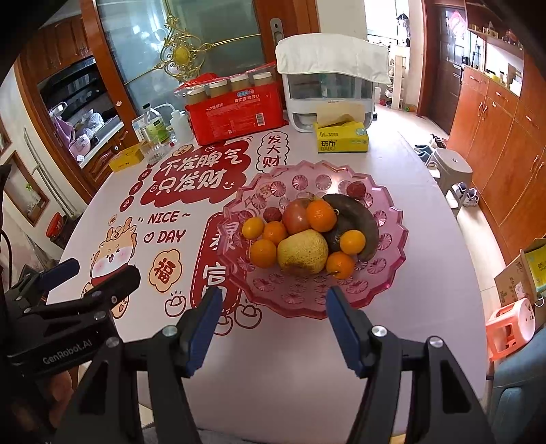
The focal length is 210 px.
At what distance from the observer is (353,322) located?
8.1cm

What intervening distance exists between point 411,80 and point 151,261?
3.50m

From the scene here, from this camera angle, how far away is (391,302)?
263 millimetres

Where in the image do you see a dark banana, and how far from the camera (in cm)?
(358,219), 29.1 cm

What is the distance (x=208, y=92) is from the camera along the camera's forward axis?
49.4cm

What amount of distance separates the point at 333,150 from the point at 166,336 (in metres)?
0.52

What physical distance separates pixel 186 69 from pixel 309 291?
2.699ft

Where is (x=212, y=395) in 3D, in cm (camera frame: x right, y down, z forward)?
(-8.7, 22.6, 22.1)

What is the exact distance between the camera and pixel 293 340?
0.849 ft

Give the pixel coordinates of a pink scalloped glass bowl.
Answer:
[300, 301]

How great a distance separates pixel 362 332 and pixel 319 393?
0.21 meters

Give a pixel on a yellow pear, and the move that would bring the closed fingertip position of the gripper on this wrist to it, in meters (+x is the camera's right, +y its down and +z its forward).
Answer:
(302, 252), offset (0.035, -0.015, 0.129)

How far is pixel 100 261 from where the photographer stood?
398mm

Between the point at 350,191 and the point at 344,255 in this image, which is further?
the point at 350,191

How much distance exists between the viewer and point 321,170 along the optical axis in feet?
1.18

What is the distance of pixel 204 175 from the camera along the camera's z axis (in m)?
0.51

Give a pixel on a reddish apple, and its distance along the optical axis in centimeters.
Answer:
[295,215], 31.1 centimeters

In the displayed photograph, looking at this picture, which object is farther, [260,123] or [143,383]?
[260,123]

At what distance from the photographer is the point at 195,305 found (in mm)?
309

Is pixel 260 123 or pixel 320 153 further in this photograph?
pixel 260 123

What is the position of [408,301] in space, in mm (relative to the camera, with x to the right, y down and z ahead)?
(204, 100, 257)
